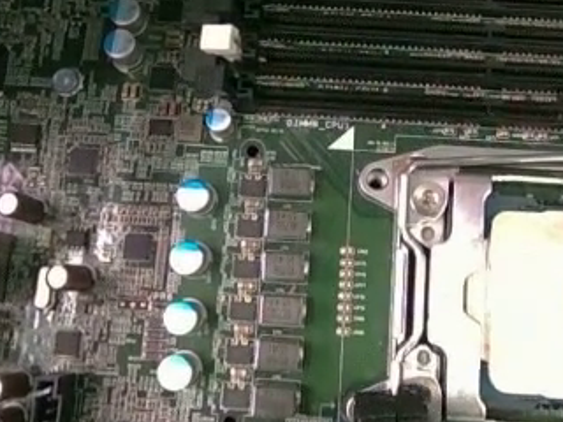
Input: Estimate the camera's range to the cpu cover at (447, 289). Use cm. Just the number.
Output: 16.5
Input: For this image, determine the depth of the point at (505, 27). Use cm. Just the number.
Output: 17.4
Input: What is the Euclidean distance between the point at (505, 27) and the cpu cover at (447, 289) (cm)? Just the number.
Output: 7.0
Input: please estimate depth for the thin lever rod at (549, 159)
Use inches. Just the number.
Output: 6.6
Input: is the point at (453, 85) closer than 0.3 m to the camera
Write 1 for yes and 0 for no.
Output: 1
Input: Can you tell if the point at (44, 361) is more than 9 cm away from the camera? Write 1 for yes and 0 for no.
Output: 1
